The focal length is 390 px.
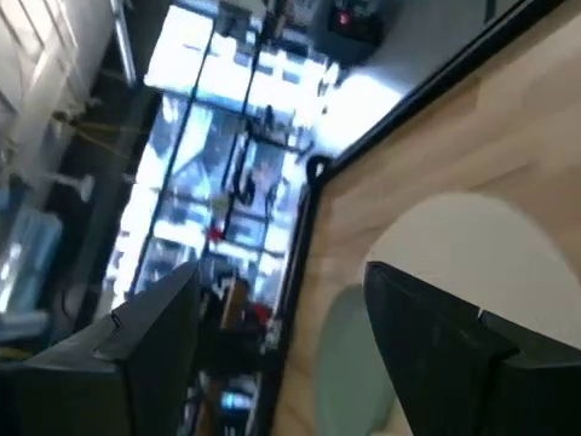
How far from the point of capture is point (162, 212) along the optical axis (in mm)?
4220

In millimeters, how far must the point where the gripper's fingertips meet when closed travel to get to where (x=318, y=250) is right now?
610

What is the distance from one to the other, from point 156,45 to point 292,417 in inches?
186.44

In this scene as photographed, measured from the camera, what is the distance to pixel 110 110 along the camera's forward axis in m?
4.270

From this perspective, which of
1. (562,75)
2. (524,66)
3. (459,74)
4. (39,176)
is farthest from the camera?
(39,176)

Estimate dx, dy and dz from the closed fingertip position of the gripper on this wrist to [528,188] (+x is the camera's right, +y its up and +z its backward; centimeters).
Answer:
(16.8, 3.9, -18.5)

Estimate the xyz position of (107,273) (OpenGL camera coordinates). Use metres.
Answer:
(-1.943, -0.583, -4.000)

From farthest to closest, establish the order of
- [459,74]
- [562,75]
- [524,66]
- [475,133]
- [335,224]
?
[335,224] → [459,74] → [475,133] → [524,66] → [562,75]

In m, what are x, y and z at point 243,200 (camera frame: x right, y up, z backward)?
(-0.530, 0.197, -4.381)

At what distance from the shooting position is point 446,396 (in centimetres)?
7.5

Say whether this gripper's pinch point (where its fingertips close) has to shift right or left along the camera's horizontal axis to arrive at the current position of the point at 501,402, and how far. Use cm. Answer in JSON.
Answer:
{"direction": "right", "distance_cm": 3.1}

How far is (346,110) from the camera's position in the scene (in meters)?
3.519

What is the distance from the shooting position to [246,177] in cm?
441.9

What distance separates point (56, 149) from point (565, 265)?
15.352ft

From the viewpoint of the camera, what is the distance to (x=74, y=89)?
4.098 metres

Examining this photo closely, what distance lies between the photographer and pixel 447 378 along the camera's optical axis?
0.074m

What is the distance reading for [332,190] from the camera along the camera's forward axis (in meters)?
0.741

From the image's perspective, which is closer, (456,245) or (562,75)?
(562,75)

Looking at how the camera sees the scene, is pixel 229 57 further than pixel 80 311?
Yes

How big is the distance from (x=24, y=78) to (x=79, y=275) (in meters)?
1.987

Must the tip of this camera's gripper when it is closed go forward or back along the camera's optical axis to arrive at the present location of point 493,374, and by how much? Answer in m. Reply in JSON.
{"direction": "back", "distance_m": 0.047}

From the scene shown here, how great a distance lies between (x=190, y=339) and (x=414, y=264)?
347 mm

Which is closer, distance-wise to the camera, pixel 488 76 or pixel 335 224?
pixel 488 76

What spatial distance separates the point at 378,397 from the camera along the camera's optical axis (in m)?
0.395

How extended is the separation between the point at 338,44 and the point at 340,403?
334.8 centimetres

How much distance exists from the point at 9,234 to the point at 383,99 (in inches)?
133.19

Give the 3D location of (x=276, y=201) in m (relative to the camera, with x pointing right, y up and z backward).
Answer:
(-0.168, 0.184, -4.429)
